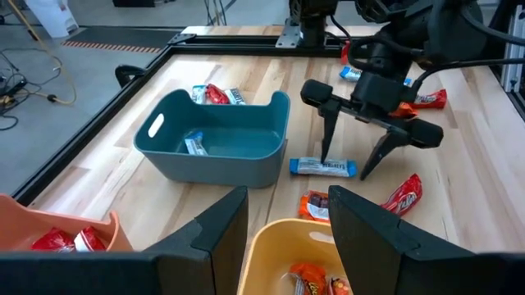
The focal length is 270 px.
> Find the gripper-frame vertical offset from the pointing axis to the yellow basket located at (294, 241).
Down 12.1 cm
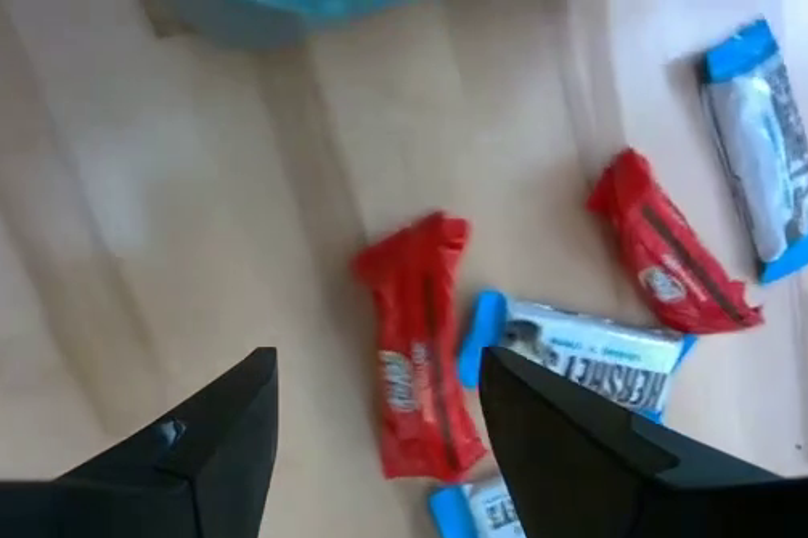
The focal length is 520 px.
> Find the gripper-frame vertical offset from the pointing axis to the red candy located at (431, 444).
Down 4.7 cm
